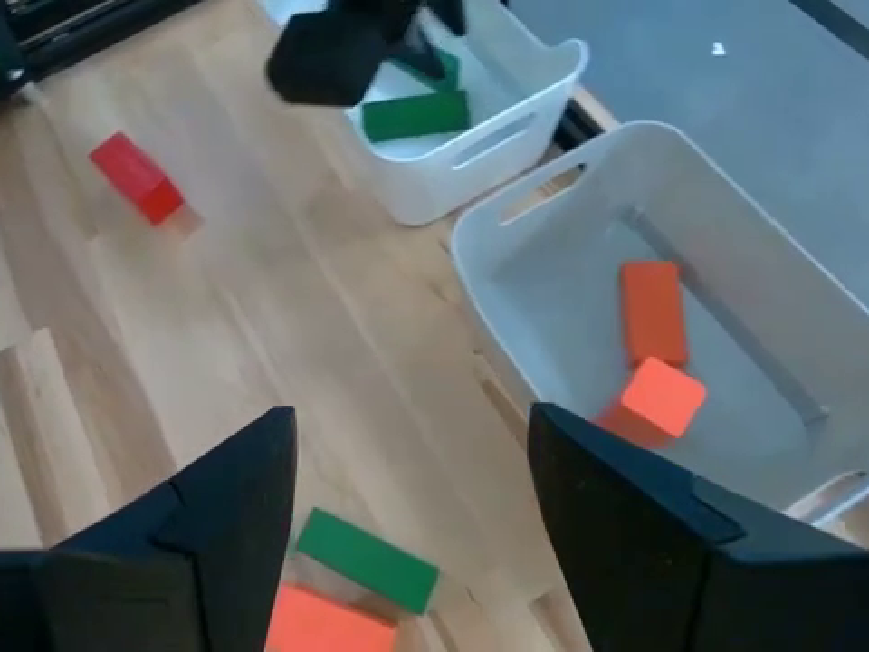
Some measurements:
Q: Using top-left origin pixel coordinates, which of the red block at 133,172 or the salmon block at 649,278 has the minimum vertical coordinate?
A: The red block.
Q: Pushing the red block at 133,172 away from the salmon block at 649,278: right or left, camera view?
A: Left.
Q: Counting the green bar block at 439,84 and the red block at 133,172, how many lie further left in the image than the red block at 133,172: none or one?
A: None.
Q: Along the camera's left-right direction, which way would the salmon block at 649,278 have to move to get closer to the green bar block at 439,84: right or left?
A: Left.
